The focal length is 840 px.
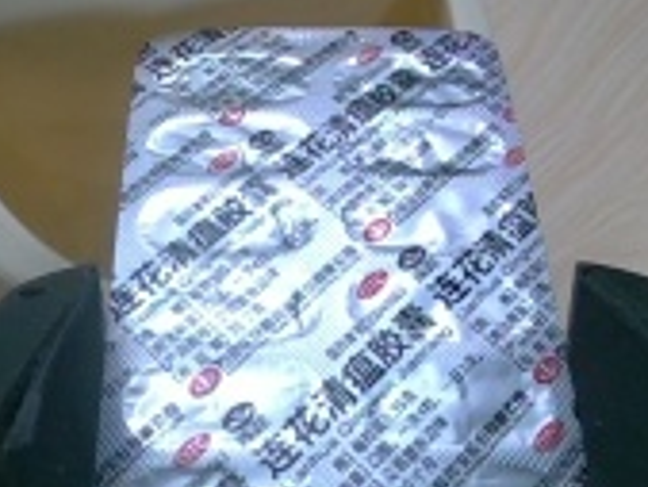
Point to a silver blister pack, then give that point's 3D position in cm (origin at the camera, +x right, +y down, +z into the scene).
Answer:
[347,312], at (0.3, 0.8, 10.1)

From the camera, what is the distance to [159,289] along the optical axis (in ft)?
0.34

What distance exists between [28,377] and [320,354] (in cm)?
3.6

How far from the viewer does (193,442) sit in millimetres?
92

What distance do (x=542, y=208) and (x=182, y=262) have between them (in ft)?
0.94

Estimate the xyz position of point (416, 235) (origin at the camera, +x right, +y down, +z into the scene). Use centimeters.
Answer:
(1.2, -0.1, 11.0)

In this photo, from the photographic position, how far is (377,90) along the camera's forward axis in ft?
0.43

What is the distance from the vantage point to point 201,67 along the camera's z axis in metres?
0.13

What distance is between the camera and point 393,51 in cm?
13.6

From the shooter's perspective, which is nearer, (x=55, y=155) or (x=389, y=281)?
(x=389, y=281)

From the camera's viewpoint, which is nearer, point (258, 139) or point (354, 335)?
point (354, 335)

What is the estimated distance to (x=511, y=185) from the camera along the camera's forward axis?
0.12 metres

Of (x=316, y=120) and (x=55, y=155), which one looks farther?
(x=55, y=155)

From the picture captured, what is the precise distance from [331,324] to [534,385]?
0.03m

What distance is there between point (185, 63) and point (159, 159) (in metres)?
0.02

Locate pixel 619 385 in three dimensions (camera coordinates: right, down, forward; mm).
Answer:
(31, 15, 89)

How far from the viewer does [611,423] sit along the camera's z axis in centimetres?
9.0

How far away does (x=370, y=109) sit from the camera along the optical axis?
12.7cm
